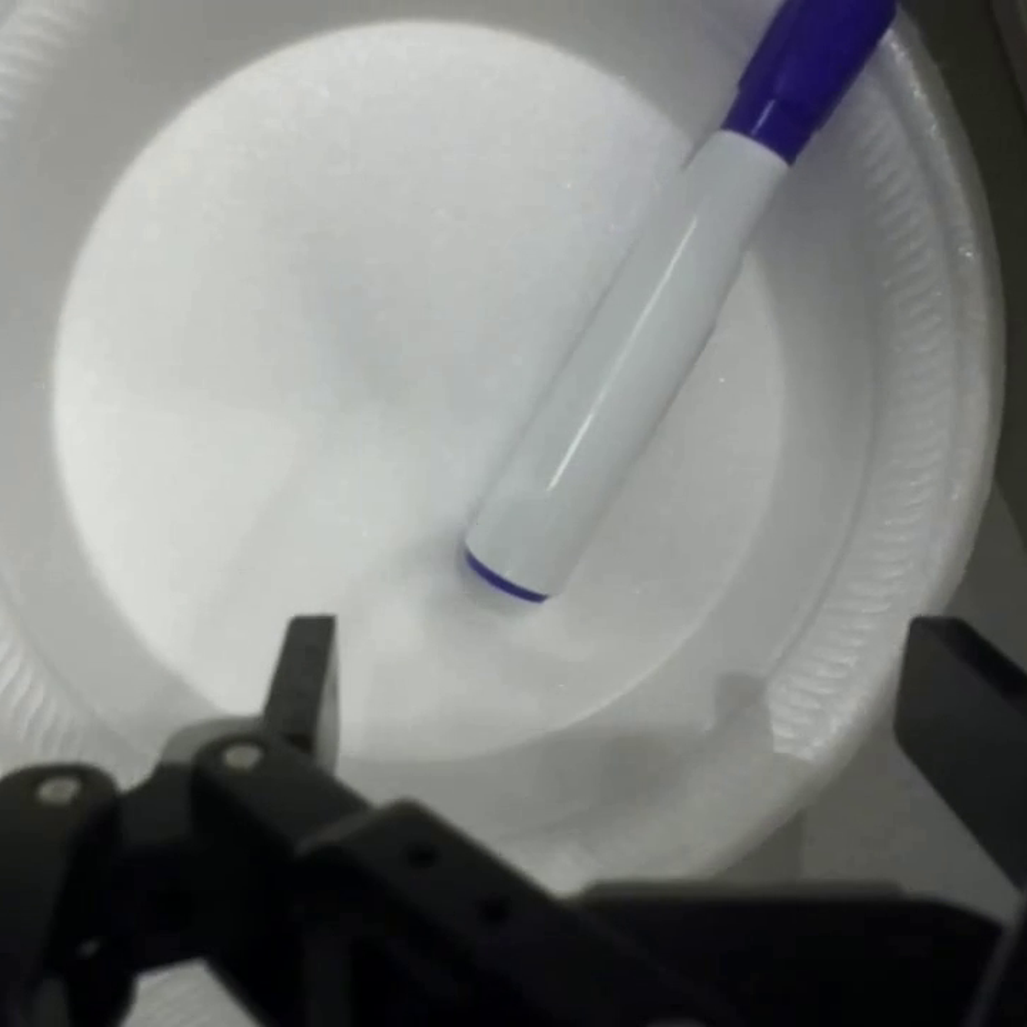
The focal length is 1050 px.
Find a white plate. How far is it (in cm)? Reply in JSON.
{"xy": [240, 230], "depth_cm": 20.8}
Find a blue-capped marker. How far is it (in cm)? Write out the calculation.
Position in the image: (639, 347)
Endpoints: (628, 256), (720, 309)
Size in pixels = √((720 − 628)² + (309 − 256)²) = 106 px
True size ≈ 2.2 cm
Distance = focal length × true size / size in pixels = 1050 × 2.2 / 106 = 21.8 cm
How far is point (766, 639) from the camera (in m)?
0.23
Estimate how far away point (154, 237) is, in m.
0.20
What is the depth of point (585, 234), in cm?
21.6
